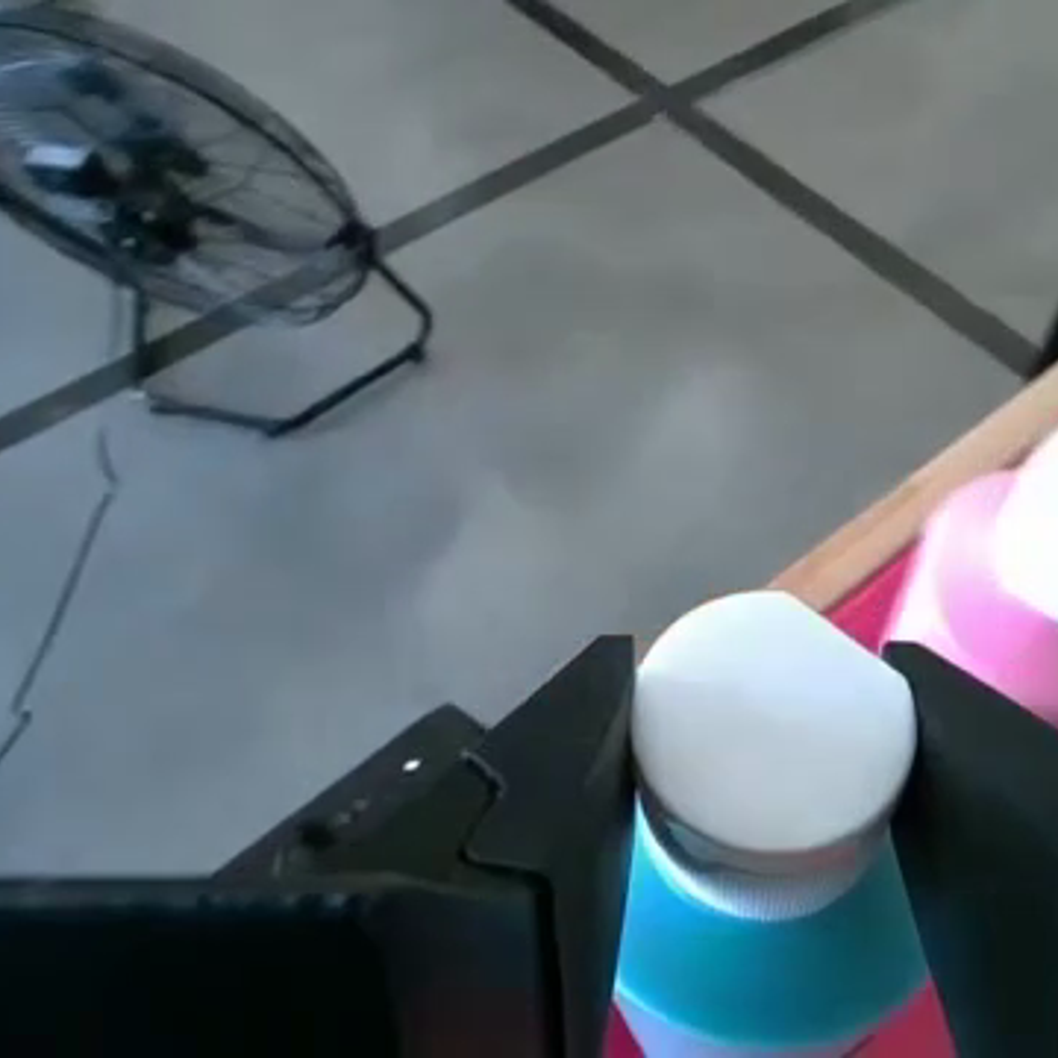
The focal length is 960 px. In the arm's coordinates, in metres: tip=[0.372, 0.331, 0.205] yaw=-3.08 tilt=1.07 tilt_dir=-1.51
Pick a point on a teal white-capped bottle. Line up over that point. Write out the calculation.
Teal white-capped bottle: at (768, 968)
Spot straight below the gripper: (761, 703)
Gap right in the picture: about -0.001 m
Gap up in the picture: about -0.027 m
Picture right, in the arm's axes = (cos(yaw), sin(yaw)) = (cos(-3.08), sin(-3.08)) = (-0.998, -0.062)
Picture up, in the arm's axes = (-sin(yaw), cos(yaw)) = (0.062, -0.998)
Move = gap right * picture right + gap up * picture up = -0.001 * (-0.998, -0.062) + (-0.027) * (0.062, -0.998) = (-0.001, 0.027) m
New position = tip + move = (0.372, 0.331) + (-0.001, 0.027) = (0.371, 0.358) m
Length of the move = sqrt((-0.001)^2 + 0.027^2) = 0.027 m
Already lined up (within 0.02 m)? 0.027 >= 0.02, so no
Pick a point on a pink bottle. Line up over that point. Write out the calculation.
Pink bottle: at (1056, 592)
Spot straight below the gripper: (761, 703)
Gap right in the picture: about 0.047 m
Gap up in the picture: about 0.031 m
Picture right, in the arm's axes = (cos(yaw), sin(yaw)) = (cos(-3.08), sin(-3.08)) = (-0.998, -0.062)
Picture up, in the arm's axes = (-sin(yaw), cos(yaw)) = (0.062, -0.998)
Move = gap right * picture right + gap up * picture up = 0.047 * (-0.998, -0.062) + 0.031 * (0.062, -0.998) = (-0.045, -0.034) m
New position = tip + move = (0.372, 0.331) + (-0.045, -0.034) = (0.327, 0.297) m
Length of the move = sqrt((-0.045)^2 + (-0.034)^2) = 0.056 m
Already lined up (within 0.02 m)? 0.056 >= 0.02, so no
